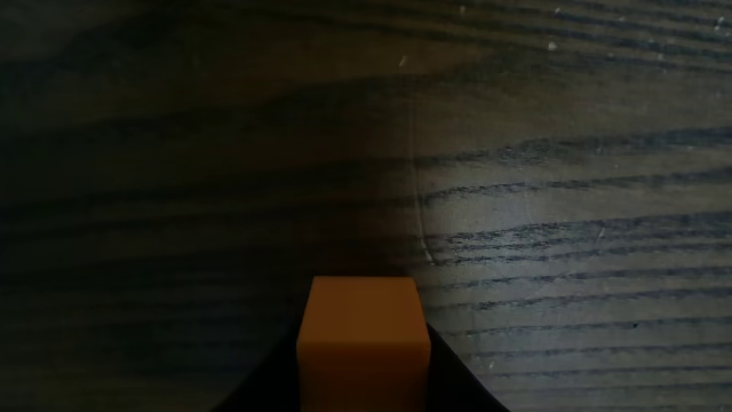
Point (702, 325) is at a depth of 0.10 m.
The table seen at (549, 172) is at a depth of 0.09 m.
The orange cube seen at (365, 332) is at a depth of 0.07 m.
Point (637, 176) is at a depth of 0.09 m.
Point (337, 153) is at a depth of 0.09 m.
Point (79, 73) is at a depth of 0.08 m.
